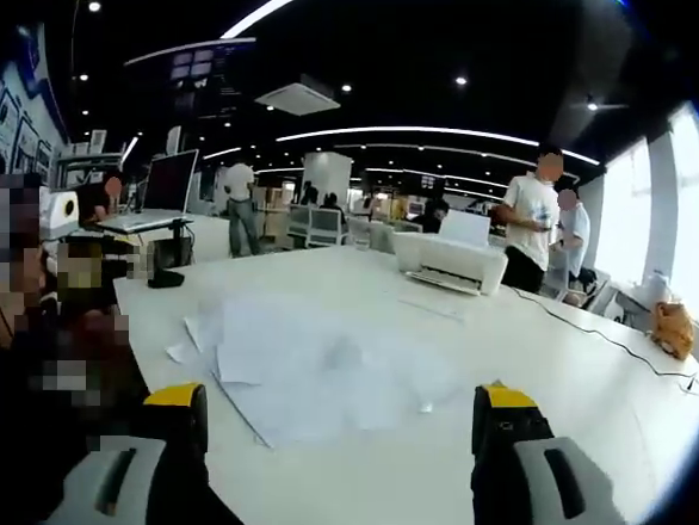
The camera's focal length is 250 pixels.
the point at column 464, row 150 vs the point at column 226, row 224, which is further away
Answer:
The point at column 464, row 150
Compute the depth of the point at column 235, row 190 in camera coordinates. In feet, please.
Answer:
Approximately 11.3 feet
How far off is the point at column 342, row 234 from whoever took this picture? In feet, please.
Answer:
Approximately 10.8 feet
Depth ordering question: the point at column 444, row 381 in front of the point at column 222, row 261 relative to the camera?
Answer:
Yes
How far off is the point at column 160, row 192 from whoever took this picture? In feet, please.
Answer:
Approximately 2.4 feet
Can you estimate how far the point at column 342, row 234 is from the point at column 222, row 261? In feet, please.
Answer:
Approximately 8.5 feet
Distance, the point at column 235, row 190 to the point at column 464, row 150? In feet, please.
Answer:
Approximately 14.6 feet
